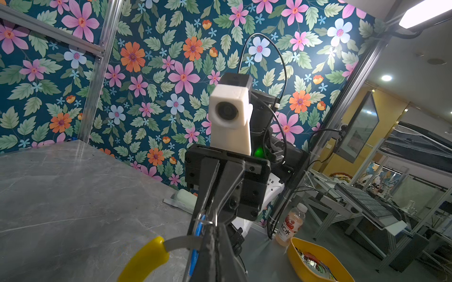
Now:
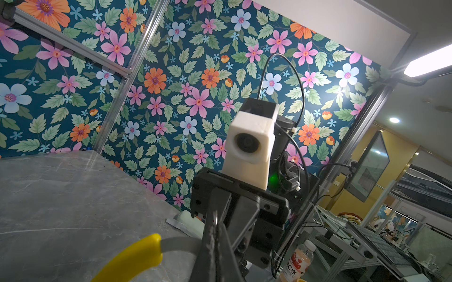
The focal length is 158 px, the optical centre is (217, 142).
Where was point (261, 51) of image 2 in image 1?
[246, 12]
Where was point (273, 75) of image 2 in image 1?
[261, 39]
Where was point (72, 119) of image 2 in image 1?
[48, 109]
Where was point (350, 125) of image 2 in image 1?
[341, 88]
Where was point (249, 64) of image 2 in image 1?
[234, 29]
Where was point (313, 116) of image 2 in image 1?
[303, 81]
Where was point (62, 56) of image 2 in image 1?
[18, 37]
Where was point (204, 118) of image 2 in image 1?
[191, 95]
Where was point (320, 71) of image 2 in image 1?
[311, 30]
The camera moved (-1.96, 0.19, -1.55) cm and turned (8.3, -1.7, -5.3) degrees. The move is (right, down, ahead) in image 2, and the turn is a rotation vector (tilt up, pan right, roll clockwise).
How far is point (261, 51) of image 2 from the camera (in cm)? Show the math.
Same point in image 1: (246, 12)
Lens distortion: small, but non-square pixels can throw off triangulation
Estimated depth ≈ 68.8 cm
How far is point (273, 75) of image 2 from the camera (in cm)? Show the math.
Same point in image 1: (261, 39)
Lens distortion: small, but non-square pixels can throw off triangulation
Estimated depth ≈ 68.8 cm
